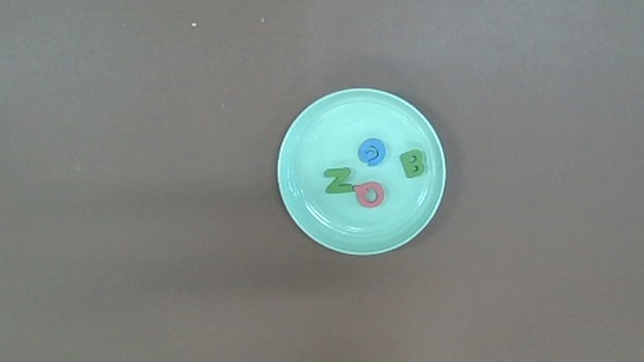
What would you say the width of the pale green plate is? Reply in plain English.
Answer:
198mm
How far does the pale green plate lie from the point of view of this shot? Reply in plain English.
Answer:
It's roughly 650mm from the lens.
